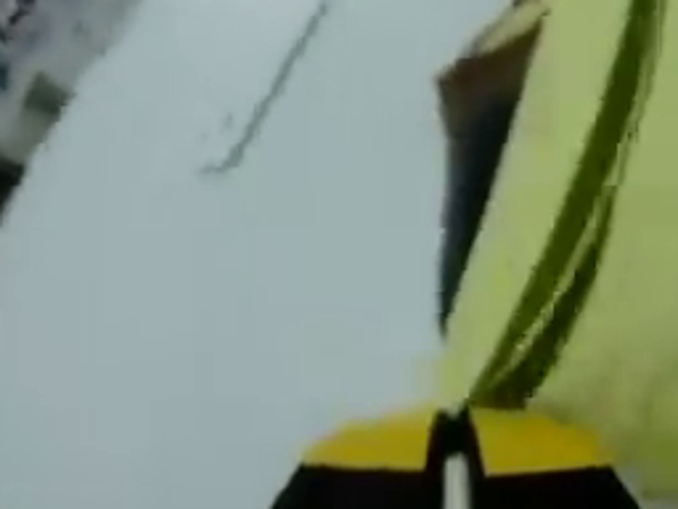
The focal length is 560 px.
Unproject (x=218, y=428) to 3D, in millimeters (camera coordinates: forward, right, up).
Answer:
(212, -49, -68)

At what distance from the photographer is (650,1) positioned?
14.8 centimetres

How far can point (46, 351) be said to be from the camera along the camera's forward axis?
37.0cm

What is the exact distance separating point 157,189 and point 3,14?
18.851 feet

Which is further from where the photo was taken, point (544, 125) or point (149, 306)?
point (149, 306)

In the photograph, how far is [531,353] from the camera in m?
0.134

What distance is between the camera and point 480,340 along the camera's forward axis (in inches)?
5.39

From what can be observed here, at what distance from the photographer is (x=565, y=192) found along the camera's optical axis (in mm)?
136

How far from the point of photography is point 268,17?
0.377m

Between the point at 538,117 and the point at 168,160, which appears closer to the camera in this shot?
the point at 538,117

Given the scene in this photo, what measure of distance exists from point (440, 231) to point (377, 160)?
0.052 m

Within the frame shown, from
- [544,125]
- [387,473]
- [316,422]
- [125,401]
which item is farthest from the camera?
[125,401]

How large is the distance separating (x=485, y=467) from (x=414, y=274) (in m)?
0.099

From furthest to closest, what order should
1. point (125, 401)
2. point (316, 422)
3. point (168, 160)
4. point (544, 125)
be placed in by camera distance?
1. point (168, 160)
2. point (125, 401)
3. point (316, 422)
4. point (544, 125)

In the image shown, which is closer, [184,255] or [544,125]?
[544,125]

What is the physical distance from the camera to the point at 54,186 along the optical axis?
573 mm

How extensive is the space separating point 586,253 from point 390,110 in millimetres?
122

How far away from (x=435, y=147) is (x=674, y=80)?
91mm

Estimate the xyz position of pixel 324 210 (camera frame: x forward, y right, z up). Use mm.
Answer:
(229, -6, 18)

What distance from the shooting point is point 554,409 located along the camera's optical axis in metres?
0.126

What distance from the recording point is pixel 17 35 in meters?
4.345

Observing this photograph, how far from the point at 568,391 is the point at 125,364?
0.231 m

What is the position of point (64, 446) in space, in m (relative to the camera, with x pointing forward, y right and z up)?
(0.291, -0.165, -0.116)
